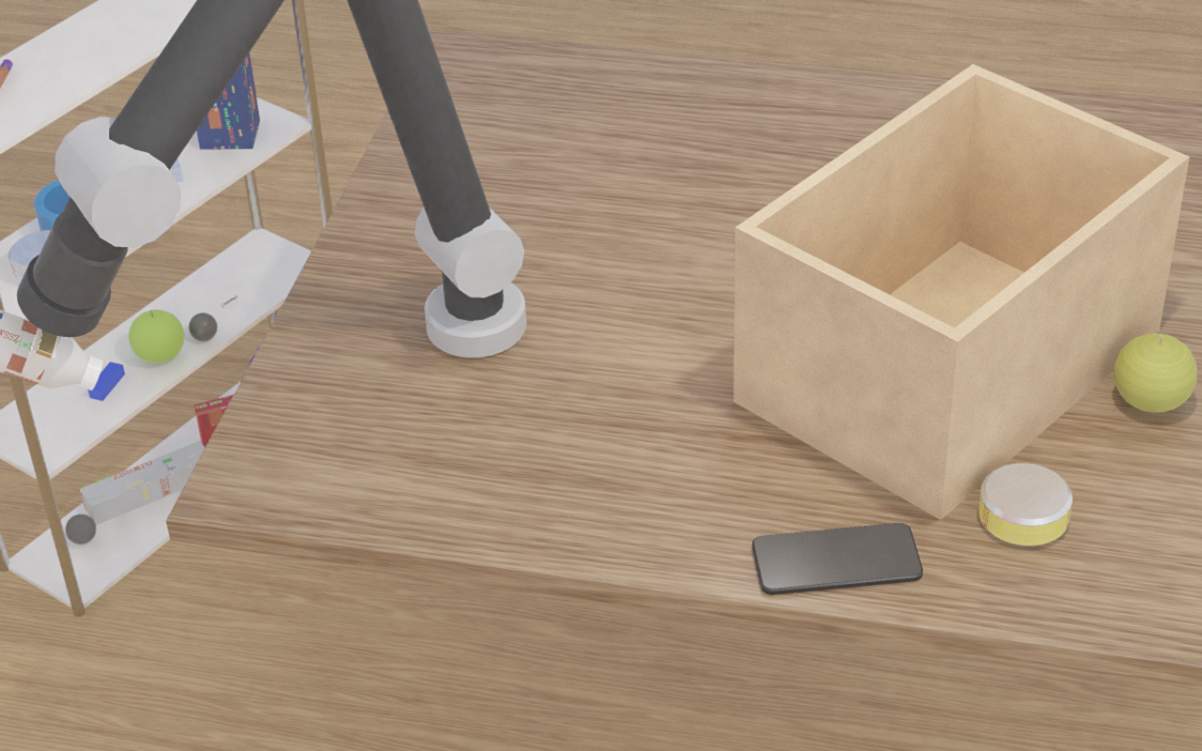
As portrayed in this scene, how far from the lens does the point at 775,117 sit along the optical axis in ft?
8.525

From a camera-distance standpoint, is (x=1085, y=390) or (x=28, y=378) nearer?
(x=28, y=378)

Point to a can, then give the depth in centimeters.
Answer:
(1025, 504), 202.8 centimeters

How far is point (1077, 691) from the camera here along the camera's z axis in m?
2.794

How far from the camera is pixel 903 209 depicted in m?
2.267

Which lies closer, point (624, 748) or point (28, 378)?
point (28, 378)

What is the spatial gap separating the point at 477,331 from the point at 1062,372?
1.953 ft

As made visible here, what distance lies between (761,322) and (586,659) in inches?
34.78

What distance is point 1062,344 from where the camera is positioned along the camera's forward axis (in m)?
2.099

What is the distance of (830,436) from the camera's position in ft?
6.962

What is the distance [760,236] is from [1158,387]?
42.7 centimetres

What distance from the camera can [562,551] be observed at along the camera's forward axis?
80.70 inches

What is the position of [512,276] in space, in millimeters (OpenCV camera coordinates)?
(-91, -102, 2234)

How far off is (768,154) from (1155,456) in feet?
2.096

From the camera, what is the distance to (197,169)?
289.8cm

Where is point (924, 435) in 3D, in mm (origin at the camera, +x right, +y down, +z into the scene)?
(301, 56, 2020)

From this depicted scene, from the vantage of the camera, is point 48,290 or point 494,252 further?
point 494,252

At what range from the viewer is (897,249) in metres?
2.294
